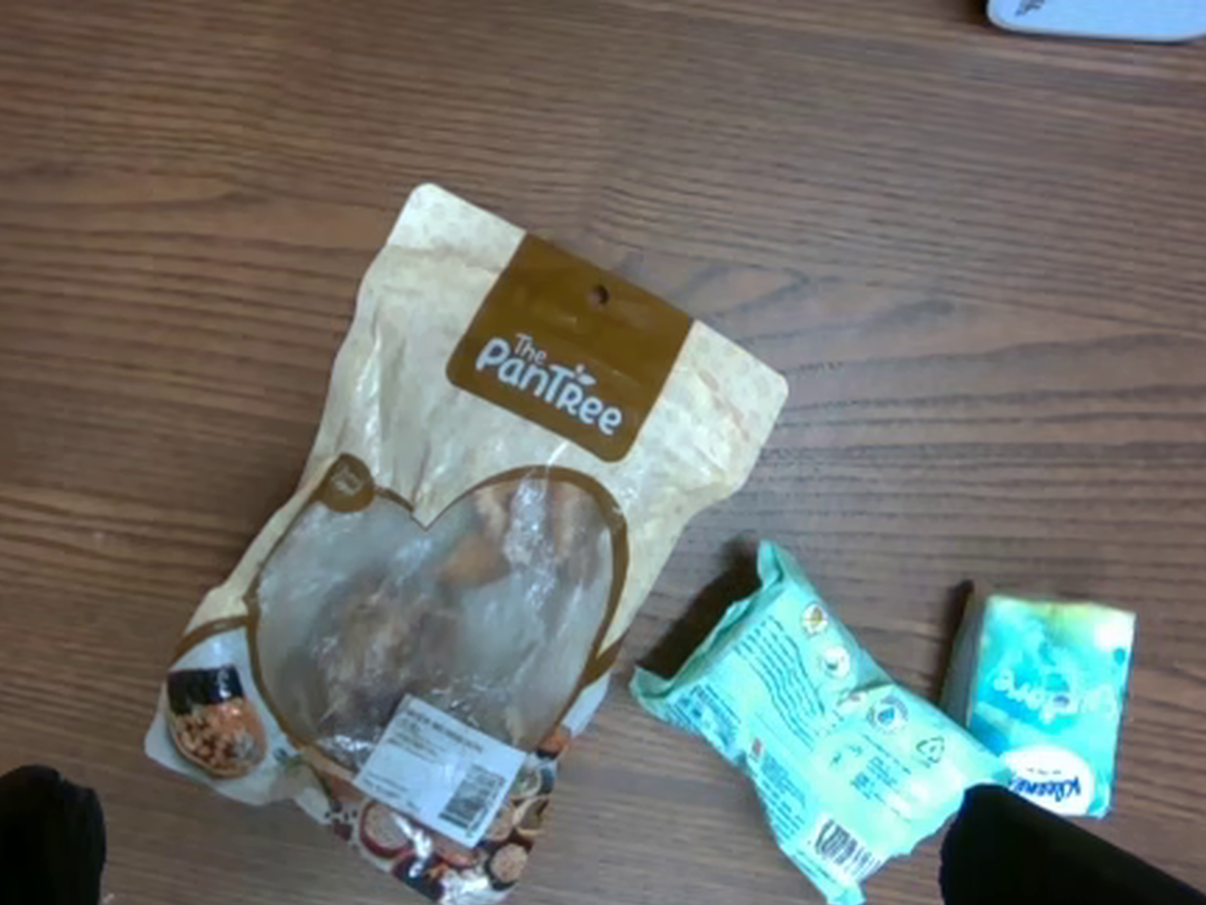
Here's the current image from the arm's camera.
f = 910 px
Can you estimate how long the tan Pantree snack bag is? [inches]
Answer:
8.5 inches
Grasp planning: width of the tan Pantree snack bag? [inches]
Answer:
5.1 inches
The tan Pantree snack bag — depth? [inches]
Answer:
12.0 inches
